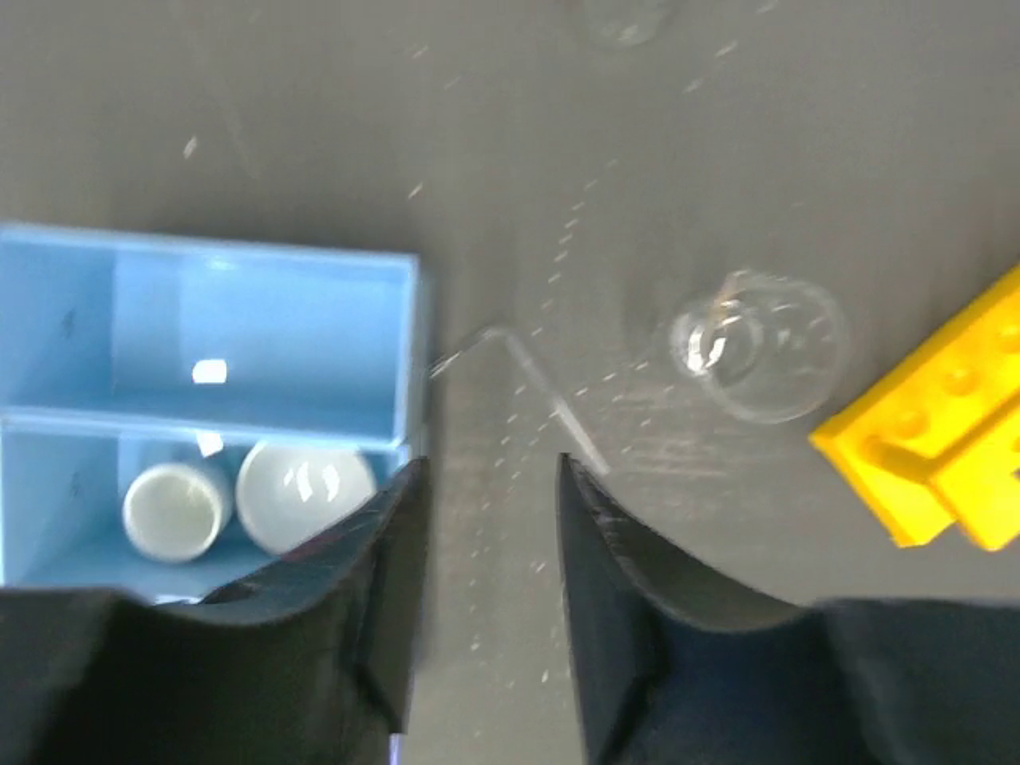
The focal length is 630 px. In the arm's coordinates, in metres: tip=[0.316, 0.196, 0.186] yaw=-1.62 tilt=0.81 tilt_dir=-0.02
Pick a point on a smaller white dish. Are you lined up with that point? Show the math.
Smaller white dish: at (179, 506)
Spot straight below the gripper: (509, 407)
Gap right in the image ≈ -0.155 m
Gap up in the image ≈ -0.046 m
Image right, in the arm's axes = (cos(yaw), sin(yaw)) = (cos(-1.62), sin(-1.62)) = (-0.049, -0.999)
Image up, in the arm's axes = (-sin(yaw), cos(yaw)) = (0.999, -0.049)
Move = gap right × image right + gap up × image up = -0.155 × (-0.049, -0.999) + (-0.046) × (0.999, -0.049) = (-0.038, 0.157) m
New position = tip + move = (0.316, 0.196) + (-0.038, 0.157) = (0.278, 0.353) m
Length of the move = √((-0.038)² + 0.157²) = 0.162 m
Lined up (within 0.02 m)? 0.162 ≥ 0.02, so no
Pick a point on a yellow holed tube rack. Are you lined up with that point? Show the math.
Yellow holed tube rack: at (886, 447)
Spot straight below the gripper: (509, 407)
Gap right in the image ≈ 0.179 m
Gap up in the image ≈ -0.015 m
Image right, in the arm's axes = (cos(yaw), sin(yaw)) = (cos(-1.62), sin(-1.62)) = (-0.049, -0.999)
Image up, in the arm's axes = (-sin(yaw), cos(yaw)) = (0.999, -0.049)
Move = gap right × image right + gap up × image up = 0.179 × (-0.049, -0.999) + (-0.015) × (0.999, -0.049) = (-0.024, -0.178) m
New position = tip + move = (0.316, 0.196) + (-0.024, -0.178) = (0.292, 0.018) m
Length of the move = √((-0.024)² + (-0.178)²) = 0.180 m
Lined up (within 0.02 m)? 0.180 ≥ 0.02, so no
